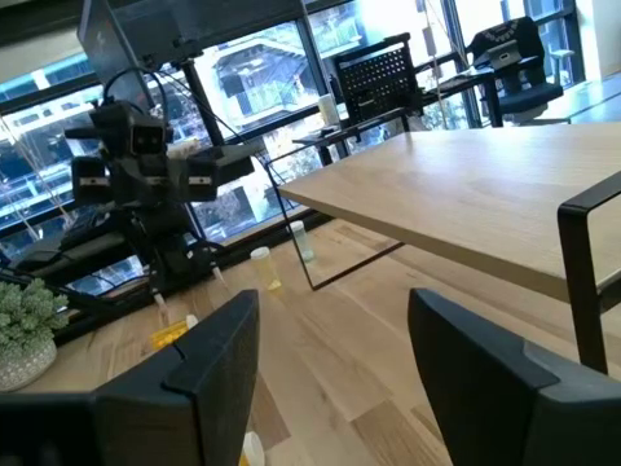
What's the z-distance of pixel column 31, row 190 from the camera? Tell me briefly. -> Along the camera's viewing axis, pixel column 31, row 190 is 337.7 centimetres out.
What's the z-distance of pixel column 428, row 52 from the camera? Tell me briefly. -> Along the camera's viewing axis, pixel column 428, row 52 is 373.9 centimetres out.
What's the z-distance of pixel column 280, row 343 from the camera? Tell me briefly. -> Along the camera's viewing axis, pixel column 280, row 343 is 46.8 centimetres out.
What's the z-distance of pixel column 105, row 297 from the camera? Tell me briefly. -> Along the camera's viewing axis, pixel column 105, row 297 is 74.7 centimetres out.
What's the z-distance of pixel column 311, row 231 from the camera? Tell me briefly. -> Along the camera's viewing axis, pixel column 311, row 231 is 79.5 centimetres out.
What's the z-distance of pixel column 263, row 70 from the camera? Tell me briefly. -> Along the camera's viewing axis, pixel column 263, row 70 is 353.5 centimetres out.
